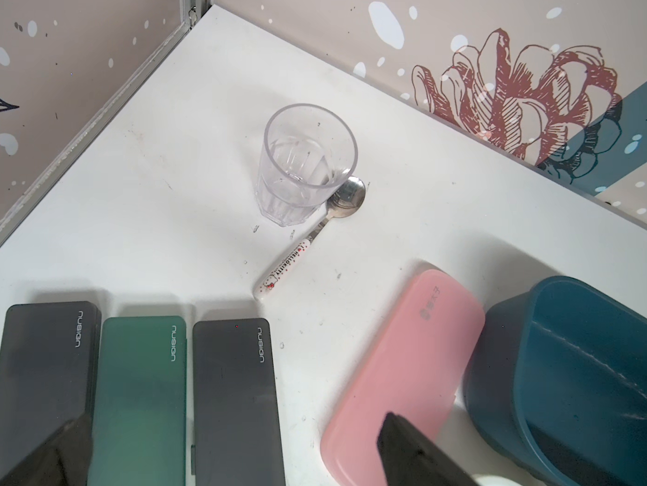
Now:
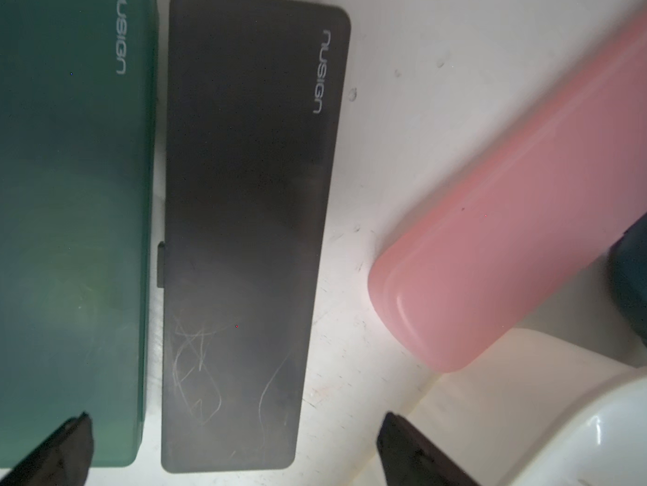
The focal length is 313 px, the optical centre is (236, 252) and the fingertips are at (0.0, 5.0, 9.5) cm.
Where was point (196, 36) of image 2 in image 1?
[204, 340]
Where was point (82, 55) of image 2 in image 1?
[156, 356]
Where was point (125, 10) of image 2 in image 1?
[175, 335]
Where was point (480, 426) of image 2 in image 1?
out of view
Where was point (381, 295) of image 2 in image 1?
[328, 461]
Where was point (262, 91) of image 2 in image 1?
[235, 357]
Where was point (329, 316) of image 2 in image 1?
out of view
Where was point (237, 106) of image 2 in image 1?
[225, 365]
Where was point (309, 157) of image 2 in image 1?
[263, 383]
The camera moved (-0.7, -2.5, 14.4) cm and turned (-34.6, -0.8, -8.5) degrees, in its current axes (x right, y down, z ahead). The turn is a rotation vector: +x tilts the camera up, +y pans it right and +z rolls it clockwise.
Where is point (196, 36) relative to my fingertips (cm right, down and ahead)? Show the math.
Match in image 1: (204, 340)
Lens distortion: small, but non-square pixels can throw off triangulation
Depth ≈ 11.4 cm
Right of the camera ≈ -1.5 cm
Down from the camera ≈ -7.4 cm
Offset = (right, down, depth) − fingertips = (-1.5, -7.4, 11.4) − (0.0, 5.0, 9.5) = (-1.5, -12.4, 1.9) cm
Between the fingers? no
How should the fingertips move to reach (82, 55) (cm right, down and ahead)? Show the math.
Match in image 1: (156, 356)
Lens distortion: small, but non-square pixels can throw off triangulation
Depth ≈ 10.9 cm
Right of the camera ≈ -5.4 cm
Down from the camera ≈ -6.4 cm
Offset = (right, down, depth) − fingertips = (-5.4, -6.4, 10.9) − (0.0, 5.0, 9.5) = (-5.4, -11.4, 1.4) cm
Between the fingers? no
